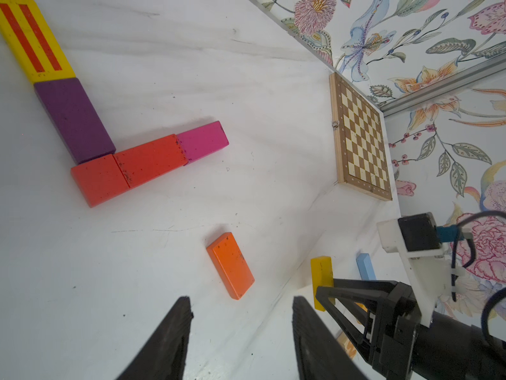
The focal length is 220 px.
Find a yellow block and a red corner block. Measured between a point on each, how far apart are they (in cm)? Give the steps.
Yellow block: pixel (17, 16), depth ≈ 15.4 cm
Red corner block: pixel (98, 177), depth ≈ 16.6 cm
Difference in the image plane ≈ 11.8 cm
Depth difference = 16.6 − 15.4 = 1.2 cm
Total distance = √(difference in the image plane² + depth difference²) = √(11.8² + 1.2²) = 11.9 cm
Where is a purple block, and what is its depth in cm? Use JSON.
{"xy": [62, 95], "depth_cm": 16.2}
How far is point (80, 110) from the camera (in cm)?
16.7
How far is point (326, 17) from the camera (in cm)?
45.0
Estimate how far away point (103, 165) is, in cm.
16.9
